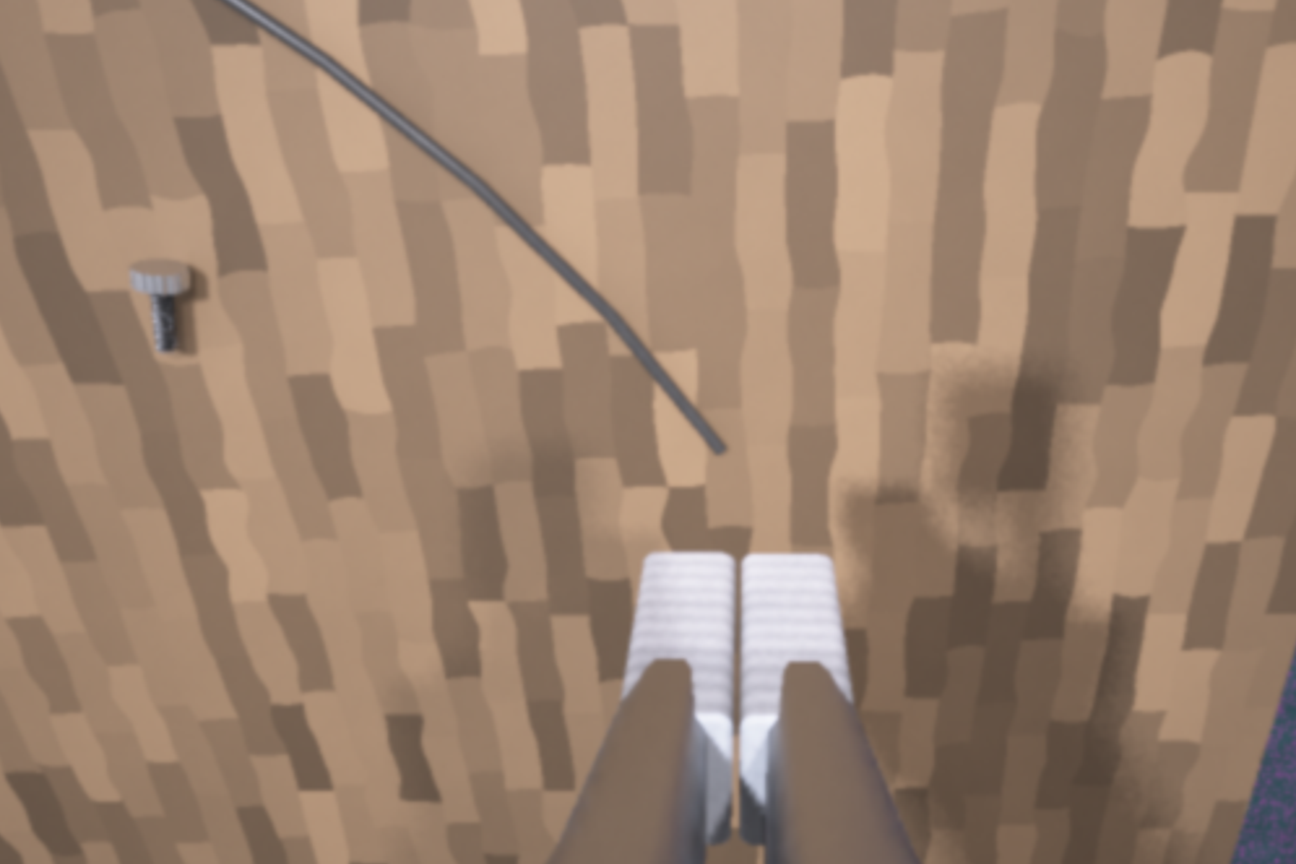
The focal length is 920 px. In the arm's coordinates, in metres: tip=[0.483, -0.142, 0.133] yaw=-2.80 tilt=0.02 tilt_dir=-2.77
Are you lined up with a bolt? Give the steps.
Bolt: pixel (162, 297)
Spot straight below the gripper: (732, 246)
Offset right in the picture ≈ -0.159 m
Offset up in the picture ≈ -0.012 m
Picture right, in the arm's axes = (cos(yaw), sin(yaw)) = (cos(-2.80), sin(-2.80)) = (-0.942, -0.335)
Picture up, in the arm's axes = (-sin(yaw), cos(yaw)) = (0.335, -0.942)
Move = offset right × picture right + offset up × picture up = -0.159 × (-0.942, -0.335) + (-0.012) × (0.335, -0.942) = (0.146, 0.065) m
New position = tip + move = (0.483, -0.142) + (0.146, 0.065) = (0.629, -0.077) m
Distance to move = √(0.146² + 0.065²) = 0.160 m
Lined up (within 0.02 m)? 0.160 ≥ 0.02, so no
